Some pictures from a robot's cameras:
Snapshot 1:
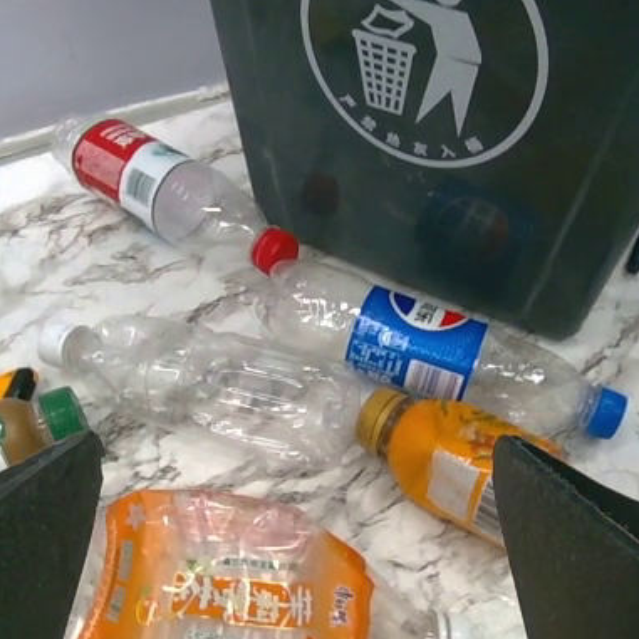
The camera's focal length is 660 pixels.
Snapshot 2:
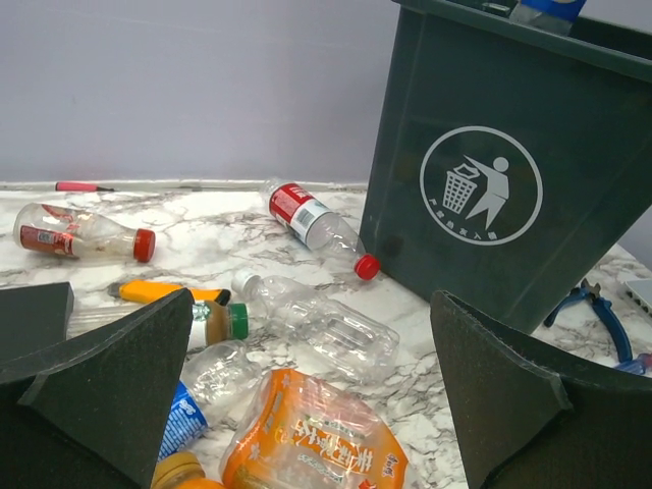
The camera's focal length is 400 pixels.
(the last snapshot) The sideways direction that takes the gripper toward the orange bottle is left.
